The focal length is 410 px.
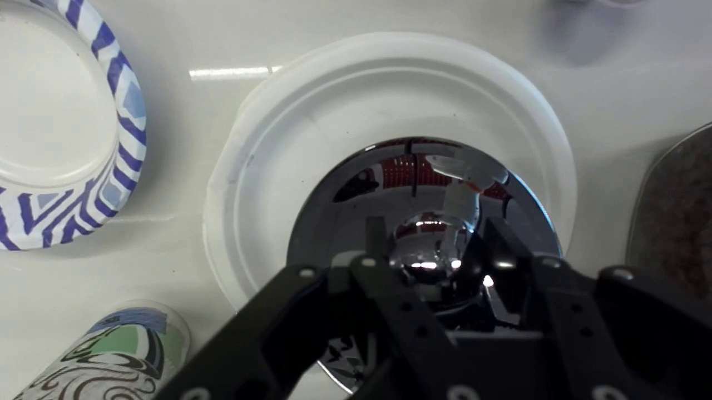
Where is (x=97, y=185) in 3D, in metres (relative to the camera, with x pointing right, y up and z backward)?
(-0.140, 0.009, -0.220)

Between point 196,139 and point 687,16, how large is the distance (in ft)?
0.95

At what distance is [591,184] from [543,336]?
0.20 m

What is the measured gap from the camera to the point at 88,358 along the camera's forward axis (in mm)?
217

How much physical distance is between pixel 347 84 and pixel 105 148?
0.14 metres

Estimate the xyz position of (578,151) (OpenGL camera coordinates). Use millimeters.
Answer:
(137, 31, -255)

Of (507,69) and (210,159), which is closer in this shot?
(507,69)

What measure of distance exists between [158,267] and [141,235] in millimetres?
24

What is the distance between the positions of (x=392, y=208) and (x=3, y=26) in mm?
216

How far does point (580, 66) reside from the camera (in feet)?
0.78

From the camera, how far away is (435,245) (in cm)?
17.6

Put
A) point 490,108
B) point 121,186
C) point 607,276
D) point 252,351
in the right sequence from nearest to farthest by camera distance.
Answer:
point 252,351 < point 607,276 < point 121,186 < point 490,108

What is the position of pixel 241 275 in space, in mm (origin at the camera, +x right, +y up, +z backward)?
(-73, -46, -254)

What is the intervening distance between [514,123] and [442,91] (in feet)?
0.15

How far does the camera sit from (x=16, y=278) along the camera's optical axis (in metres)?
0.27

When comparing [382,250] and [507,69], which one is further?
[507,69]

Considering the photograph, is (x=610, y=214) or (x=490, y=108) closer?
(x=490, y=108)

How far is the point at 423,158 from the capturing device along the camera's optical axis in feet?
0.62

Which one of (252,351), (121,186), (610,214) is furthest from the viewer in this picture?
(610,214)

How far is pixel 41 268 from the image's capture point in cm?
26.4

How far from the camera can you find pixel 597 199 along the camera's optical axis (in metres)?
0.27

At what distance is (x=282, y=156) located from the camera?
0.24m

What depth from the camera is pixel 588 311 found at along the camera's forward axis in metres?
0.10
